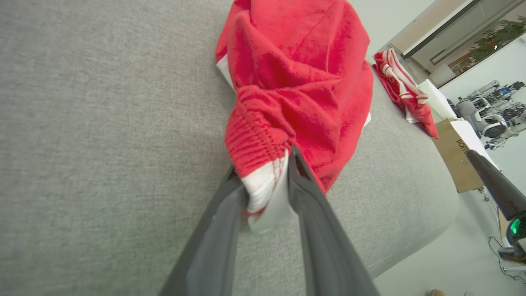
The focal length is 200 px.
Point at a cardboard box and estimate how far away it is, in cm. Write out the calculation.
Position in the image: (452, 145)
Edge pixels: (446, 119), (479, 187)
Size in pixels = √((479 − 446)² + (187 − 119)²) = 76 px
True size ≈ 58.1 cm
Depth = focal length × true size ÷ size in pixels = 200 × 58.1 ÷ 76 = 152.9 cm
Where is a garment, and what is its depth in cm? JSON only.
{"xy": [408, 95], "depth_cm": 39.4}
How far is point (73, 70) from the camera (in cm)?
10.7
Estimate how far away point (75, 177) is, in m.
0.09
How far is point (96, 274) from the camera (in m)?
0.09
